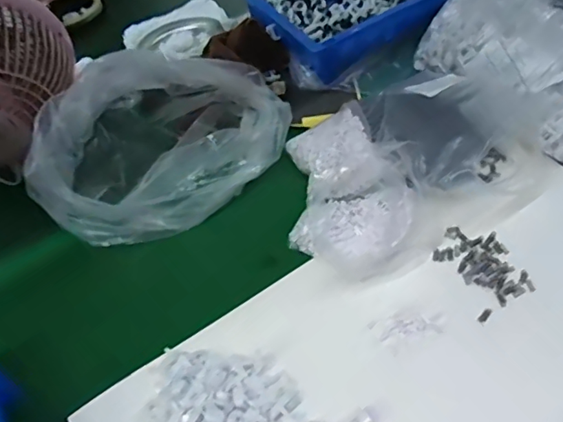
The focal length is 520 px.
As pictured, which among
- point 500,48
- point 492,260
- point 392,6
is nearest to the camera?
point 492,260

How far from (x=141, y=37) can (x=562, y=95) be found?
0.595m

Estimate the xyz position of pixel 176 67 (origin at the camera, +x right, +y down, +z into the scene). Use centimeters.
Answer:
(-11.0, -15.3, 55.9)

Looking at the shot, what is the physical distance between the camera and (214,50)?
2.149 feet

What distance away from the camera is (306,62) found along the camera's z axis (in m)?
0.655

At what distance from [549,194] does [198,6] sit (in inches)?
23.71

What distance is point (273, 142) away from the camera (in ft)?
1.875

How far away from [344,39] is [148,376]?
0.446 metres

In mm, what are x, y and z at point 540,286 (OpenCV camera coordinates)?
(242, 71, 460)

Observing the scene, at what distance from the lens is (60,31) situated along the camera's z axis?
60.3cm

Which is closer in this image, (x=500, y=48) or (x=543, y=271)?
(x=543, y=271)

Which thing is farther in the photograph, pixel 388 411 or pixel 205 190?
pixel 205 190

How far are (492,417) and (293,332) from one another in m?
0.193

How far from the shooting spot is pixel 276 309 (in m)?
0.486

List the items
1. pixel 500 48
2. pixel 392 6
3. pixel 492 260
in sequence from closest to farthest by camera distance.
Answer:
pixel 492 260, pixel 500 48, pixel 392 6

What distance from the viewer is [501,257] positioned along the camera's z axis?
1.493 ft

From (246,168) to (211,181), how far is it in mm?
39

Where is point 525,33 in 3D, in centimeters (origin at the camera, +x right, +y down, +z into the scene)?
(25.0, -18.3, 49.6)

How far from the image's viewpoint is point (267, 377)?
0.421 meters

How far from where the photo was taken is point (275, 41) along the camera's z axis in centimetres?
71.7

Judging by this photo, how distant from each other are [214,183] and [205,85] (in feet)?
0.378

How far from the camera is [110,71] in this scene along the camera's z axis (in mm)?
545

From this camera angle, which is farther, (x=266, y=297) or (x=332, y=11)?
(x=332, y=11)
